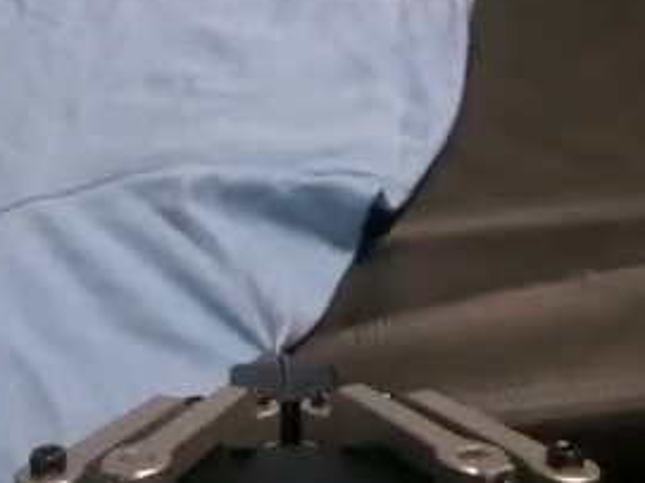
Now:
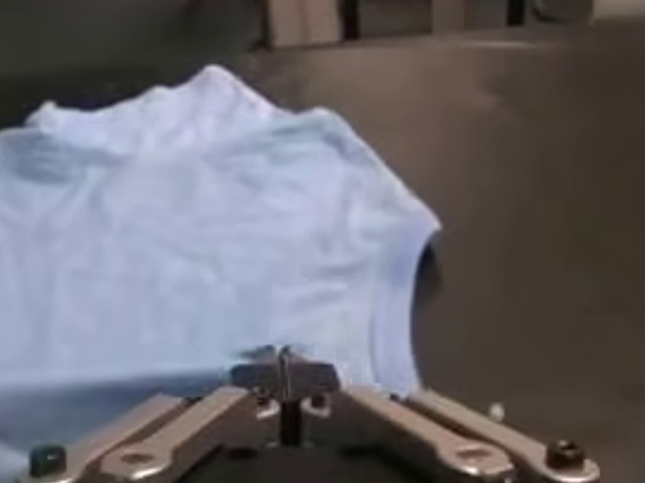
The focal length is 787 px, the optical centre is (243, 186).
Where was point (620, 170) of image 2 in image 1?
out of view
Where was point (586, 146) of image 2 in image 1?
out of view
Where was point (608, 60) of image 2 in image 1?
out of view
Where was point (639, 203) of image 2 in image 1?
out of view
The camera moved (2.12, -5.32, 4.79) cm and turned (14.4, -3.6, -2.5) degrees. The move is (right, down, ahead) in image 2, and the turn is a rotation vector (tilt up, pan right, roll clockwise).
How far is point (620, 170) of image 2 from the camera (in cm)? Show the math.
Match in image 1: out of view, so can't triangulate
Estimated depth ≈ 43.0 cm
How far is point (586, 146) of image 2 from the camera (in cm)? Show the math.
Match in image 1: out of view, so can't triangulate
Estimated depth ≈ 45.7 cm
